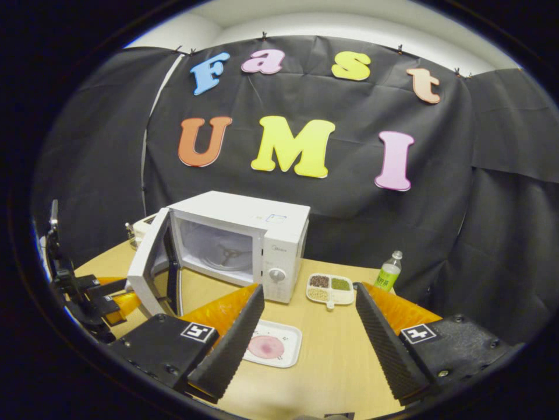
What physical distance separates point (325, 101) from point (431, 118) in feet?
1.704

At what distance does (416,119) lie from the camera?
22.41 inches

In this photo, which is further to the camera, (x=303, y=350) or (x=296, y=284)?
(x=296, y=284)

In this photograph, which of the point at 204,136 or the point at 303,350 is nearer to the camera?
the point at 303,350

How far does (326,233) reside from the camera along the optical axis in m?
0.820

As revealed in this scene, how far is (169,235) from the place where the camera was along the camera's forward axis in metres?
0.523

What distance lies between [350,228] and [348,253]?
143 millimetres

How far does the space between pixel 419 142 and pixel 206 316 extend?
0.927 m

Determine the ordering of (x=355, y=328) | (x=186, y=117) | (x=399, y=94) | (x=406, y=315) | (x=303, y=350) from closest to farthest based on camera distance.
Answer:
(x=406, y=315) → (x=303, y=350) → (x=355, y=328) → (x=399, y=94) → (x=186, y=117)

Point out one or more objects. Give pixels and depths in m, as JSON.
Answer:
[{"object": "plate", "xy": [271, 344], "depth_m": 0.325}]

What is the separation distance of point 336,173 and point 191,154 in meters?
0.704

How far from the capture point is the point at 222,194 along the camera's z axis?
73.6cm

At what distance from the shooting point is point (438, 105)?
489 mm

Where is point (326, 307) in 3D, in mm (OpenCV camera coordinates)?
(133, 336, 475)

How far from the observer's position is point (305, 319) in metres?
0.428

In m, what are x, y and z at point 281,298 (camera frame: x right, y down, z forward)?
(-0.002, 0.289, 0.478)

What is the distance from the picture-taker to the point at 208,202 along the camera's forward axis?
0.614 metres

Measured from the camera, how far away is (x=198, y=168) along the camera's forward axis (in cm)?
83.6
